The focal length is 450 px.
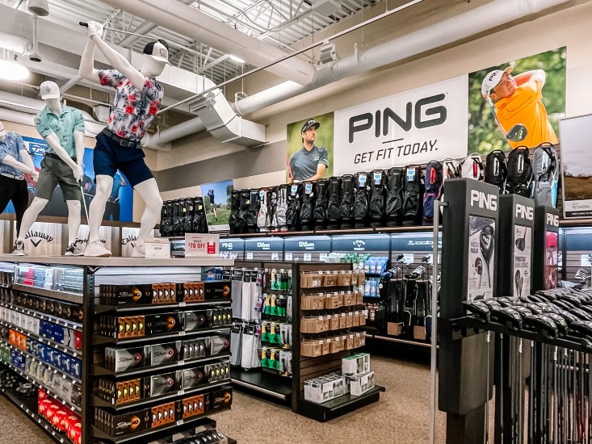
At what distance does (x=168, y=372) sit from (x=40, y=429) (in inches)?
54.5

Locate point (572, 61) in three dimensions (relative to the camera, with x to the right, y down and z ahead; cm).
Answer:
(327, -190, 533)

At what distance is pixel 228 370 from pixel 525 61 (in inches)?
205

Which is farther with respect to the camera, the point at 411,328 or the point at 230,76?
the point at 230,76

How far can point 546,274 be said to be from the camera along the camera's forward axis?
2773 millimetres

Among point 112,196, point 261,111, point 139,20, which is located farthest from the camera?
point 112,196

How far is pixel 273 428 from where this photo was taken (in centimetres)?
338

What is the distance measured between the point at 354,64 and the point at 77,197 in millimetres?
4521

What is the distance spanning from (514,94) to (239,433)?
199 inches

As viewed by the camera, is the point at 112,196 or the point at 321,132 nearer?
the point at 321,132

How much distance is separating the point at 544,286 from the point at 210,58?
8262mm

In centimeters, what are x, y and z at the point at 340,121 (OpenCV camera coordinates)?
(76, -173, 773)

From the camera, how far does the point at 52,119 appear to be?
383 centimetres

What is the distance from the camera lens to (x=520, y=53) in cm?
574

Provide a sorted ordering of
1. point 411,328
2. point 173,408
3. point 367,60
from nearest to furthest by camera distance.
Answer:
1. point 173,408
2. point 411,328
3. point 367,60

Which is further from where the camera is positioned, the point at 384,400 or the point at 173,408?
the point at 384,400

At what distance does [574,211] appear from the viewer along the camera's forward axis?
15.2 ft

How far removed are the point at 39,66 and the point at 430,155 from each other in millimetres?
6517

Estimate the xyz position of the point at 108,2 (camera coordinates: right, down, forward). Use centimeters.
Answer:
(-209, -244, 498)

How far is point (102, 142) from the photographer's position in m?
3.12

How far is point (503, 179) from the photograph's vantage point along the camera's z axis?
512 centimetres

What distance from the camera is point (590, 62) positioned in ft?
17.0

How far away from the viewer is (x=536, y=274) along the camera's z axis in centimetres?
275
